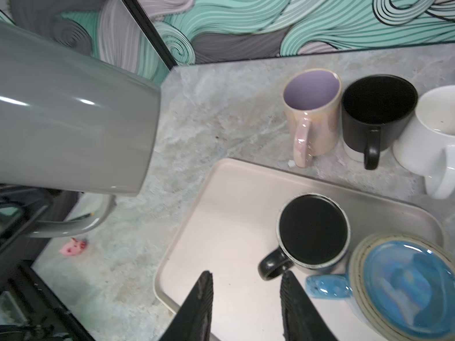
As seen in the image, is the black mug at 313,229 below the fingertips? no
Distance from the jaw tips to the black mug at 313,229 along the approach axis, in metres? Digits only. 0.108
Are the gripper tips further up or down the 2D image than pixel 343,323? up
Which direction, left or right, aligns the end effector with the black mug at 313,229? right
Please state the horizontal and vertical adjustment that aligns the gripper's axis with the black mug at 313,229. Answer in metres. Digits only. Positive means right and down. (0.078, 0.066)
